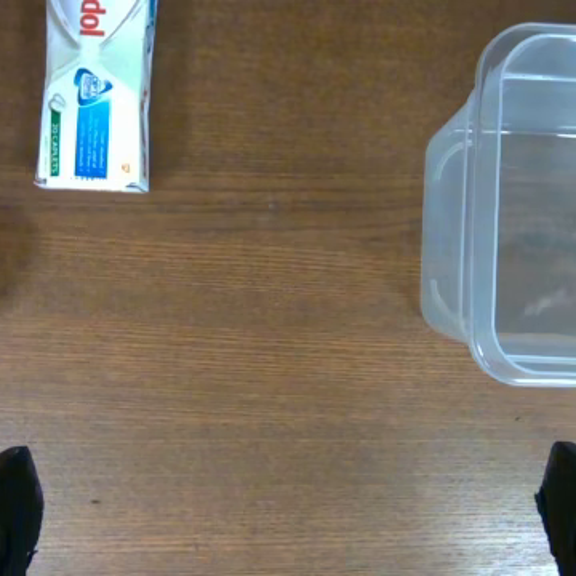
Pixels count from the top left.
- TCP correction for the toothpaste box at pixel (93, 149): 94 millimetres left, then 25 millimetres up
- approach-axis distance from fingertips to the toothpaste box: 174 millimetres
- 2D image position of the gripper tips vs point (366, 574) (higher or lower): higher
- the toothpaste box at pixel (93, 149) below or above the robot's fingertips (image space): above
